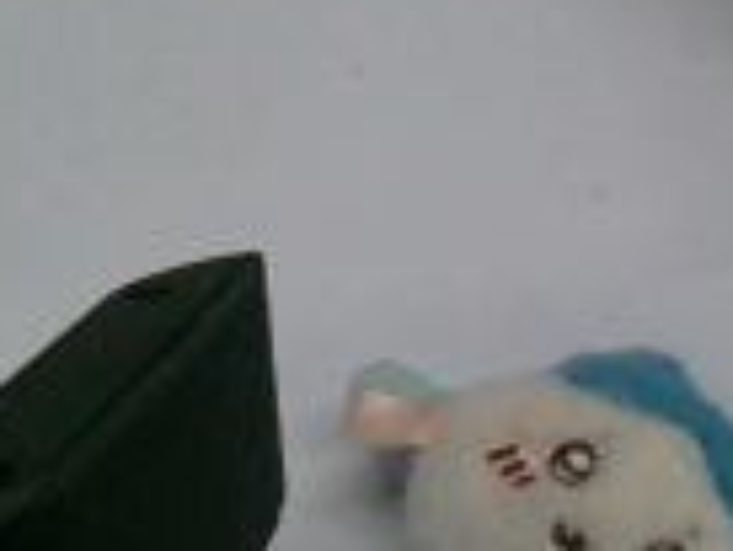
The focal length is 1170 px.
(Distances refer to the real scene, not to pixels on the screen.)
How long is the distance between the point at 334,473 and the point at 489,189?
0.221 ft

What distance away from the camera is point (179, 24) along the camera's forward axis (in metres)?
0.26

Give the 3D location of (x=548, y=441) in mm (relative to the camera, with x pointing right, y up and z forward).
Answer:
(28, -25, 175)

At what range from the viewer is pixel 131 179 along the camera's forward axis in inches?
9.44

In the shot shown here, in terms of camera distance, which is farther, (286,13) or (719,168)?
(286,13)

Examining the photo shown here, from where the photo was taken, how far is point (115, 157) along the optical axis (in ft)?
0.80

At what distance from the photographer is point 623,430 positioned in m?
0.17

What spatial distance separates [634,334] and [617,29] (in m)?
0.08

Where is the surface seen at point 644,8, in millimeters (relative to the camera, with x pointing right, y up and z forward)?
(65, 63, 266)

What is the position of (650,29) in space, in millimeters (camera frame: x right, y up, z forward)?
(65, 57, 262)

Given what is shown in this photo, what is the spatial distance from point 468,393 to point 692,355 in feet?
0.18

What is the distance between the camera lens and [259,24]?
0.26 meters

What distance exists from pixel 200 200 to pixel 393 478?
0.225ft

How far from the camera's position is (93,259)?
23.0cm

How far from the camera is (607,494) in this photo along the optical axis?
0.17 m

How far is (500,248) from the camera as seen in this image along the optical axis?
0.23 m

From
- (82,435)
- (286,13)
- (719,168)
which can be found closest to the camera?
(82,435)

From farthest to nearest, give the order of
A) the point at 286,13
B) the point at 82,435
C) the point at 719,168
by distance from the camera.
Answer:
the point at 286,13, the point at 719,168, the point at 82,435

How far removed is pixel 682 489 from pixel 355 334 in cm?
7.5

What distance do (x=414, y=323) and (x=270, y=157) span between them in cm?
4.7

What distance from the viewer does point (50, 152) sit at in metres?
0.24
